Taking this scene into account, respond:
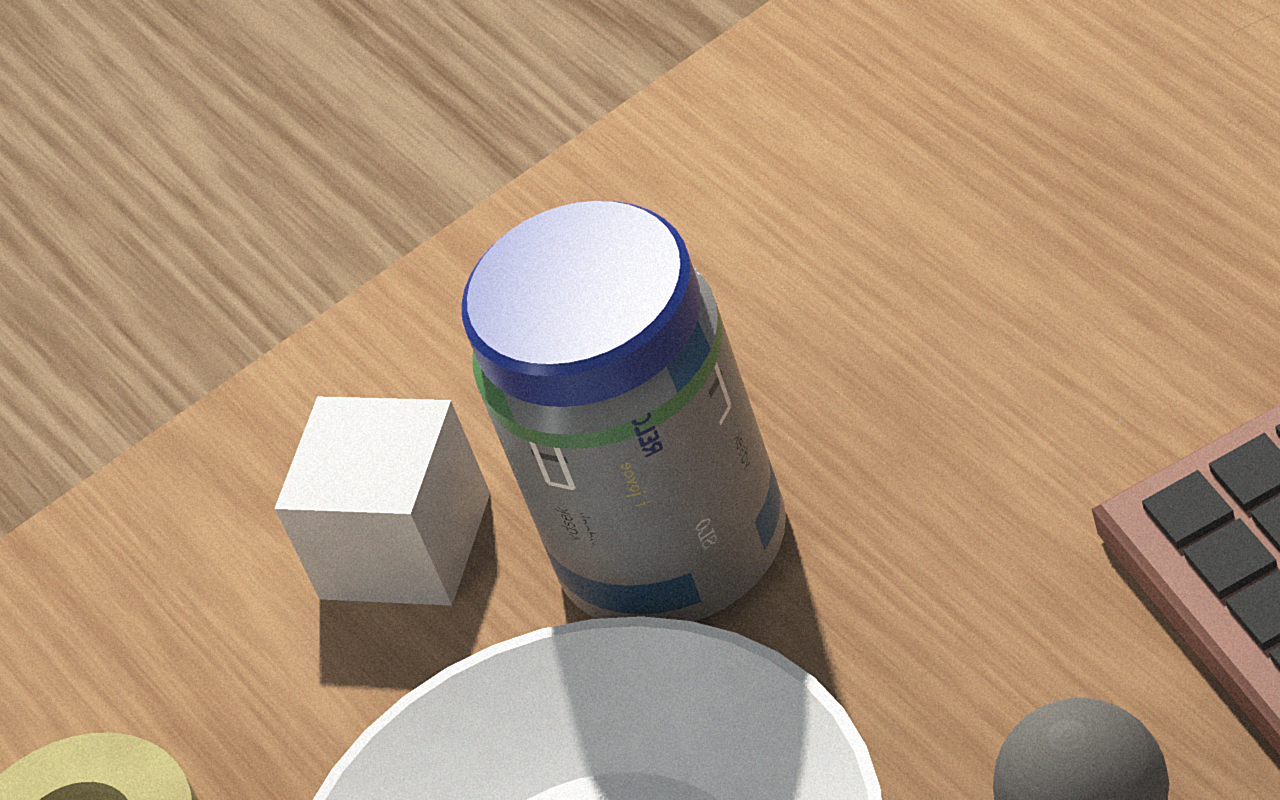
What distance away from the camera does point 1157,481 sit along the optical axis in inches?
36.57

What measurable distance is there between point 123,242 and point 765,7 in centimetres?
134.0

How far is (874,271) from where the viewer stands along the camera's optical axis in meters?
1.018

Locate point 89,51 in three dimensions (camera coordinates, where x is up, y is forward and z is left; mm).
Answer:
(230, 2522, 364)

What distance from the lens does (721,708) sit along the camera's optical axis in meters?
0.915

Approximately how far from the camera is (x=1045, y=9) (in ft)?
3.508

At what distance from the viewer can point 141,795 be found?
0.936m

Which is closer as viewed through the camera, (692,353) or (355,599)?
(692,353)

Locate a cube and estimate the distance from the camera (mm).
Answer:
(383,500), 956 mm

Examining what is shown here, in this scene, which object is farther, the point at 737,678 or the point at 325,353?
the point at 325,353

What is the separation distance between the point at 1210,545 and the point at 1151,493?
0.025 meters

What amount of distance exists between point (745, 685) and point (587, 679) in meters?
0.041

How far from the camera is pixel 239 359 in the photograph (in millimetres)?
2294

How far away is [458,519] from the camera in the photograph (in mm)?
980

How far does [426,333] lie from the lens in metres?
1.045

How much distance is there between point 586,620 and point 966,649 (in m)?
0.093

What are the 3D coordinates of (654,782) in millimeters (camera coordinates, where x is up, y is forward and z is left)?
(-92, 919, -3)
